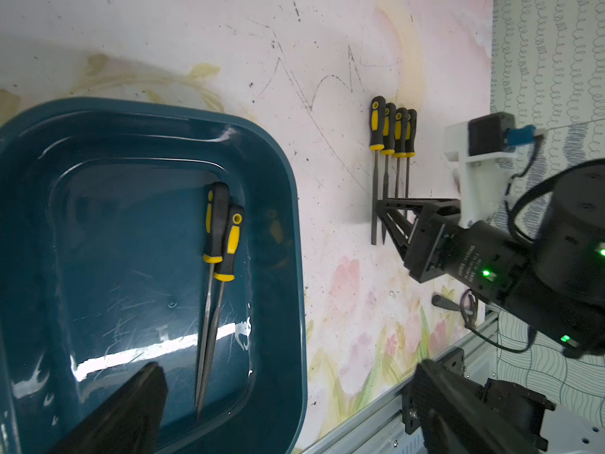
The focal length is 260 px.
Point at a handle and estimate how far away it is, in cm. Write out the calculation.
Location: (223, 268)
Edge pixels: (223, 281), (235, 205)
Size in pixels = √((235 − 223)² + (281 − 205)²) = 77 px
Physical size ≈ 6.1 cm
Depth = focal length × physical size ÷ size in pixels = 260 × 6.1 ÷ 77 = 20.6 cm
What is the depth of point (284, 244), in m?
0.21
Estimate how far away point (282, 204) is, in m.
0.20
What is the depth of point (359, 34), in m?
0.33
